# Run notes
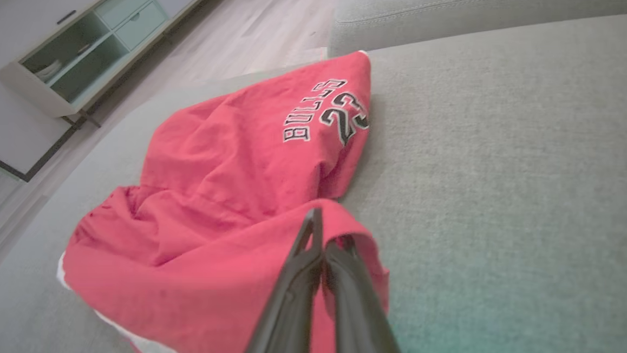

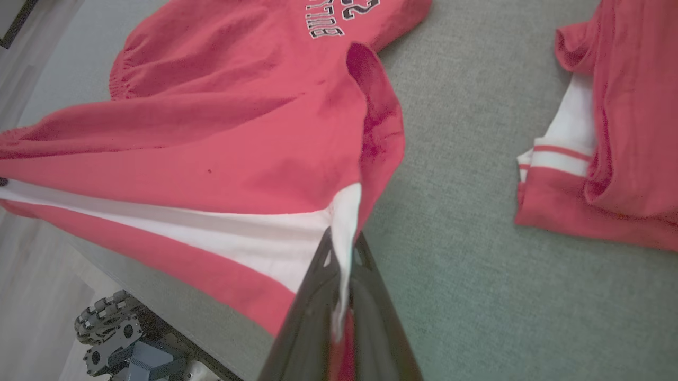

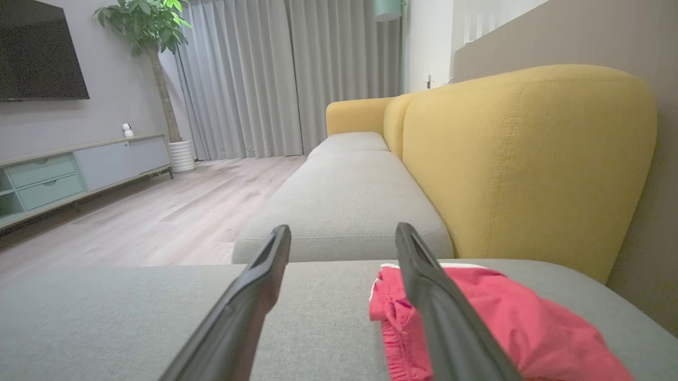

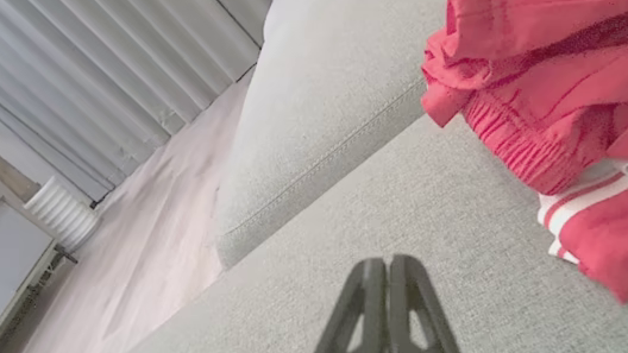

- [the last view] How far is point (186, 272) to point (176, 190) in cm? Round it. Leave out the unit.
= 102
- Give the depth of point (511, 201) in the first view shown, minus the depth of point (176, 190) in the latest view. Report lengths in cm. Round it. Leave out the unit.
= -269
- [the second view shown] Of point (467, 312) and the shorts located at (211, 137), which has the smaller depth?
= point (467, 312)
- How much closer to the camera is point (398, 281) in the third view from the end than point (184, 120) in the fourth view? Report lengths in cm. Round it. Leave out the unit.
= 400
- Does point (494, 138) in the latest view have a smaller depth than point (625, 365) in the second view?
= No
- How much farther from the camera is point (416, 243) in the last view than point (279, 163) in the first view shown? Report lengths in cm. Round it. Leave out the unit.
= 12
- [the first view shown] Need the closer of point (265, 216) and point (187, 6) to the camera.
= point (265, 216)
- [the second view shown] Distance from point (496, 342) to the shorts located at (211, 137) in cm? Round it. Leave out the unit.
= 24
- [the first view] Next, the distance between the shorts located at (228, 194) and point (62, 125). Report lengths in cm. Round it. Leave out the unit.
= 232
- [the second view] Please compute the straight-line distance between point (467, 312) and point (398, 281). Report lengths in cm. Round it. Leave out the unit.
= 4
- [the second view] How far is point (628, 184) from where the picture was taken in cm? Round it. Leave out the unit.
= 12
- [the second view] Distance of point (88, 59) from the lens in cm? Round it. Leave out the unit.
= 34
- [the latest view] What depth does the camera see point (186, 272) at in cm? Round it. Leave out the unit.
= 186
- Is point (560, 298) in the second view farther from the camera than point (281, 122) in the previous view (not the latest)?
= No
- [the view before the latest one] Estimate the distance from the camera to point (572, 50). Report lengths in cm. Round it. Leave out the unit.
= 67
